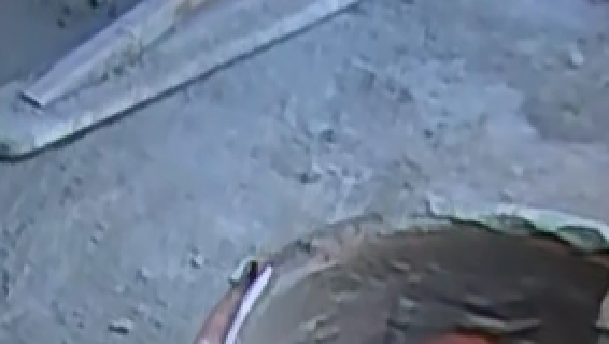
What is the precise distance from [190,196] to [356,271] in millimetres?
320

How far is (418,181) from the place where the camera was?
97.5cm

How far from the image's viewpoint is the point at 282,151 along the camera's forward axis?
0.970 metres

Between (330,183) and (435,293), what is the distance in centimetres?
31.5

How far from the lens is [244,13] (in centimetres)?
111.6

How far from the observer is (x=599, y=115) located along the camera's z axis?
1050 mm

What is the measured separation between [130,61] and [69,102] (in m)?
0.069

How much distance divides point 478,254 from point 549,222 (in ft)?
0.120

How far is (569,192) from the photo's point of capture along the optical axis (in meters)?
0.986

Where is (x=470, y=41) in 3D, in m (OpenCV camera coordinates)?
(0.134, -0.106, 1.107)

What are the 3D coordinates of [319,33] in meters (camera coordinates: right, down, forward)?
(0.012, -0.119, 1.153)

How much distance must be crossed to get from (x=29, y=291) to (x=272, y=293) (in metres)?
0.287

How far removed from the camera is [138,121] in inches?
38.80

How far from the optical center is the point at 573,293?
2.109 feet

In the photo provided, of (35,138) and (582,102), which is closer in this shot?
(35,138)

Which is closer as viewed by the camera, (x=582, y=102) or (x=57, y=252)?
(x=57, y=252)

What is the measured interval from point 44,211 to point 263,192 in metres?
0.155

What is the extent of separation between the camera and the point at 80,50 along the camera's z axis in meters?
1.031

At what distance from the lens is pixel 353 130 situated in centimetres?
103.0

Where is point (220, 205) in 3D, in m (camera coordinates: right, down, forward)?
(-0.058, 0.023, 0.918)
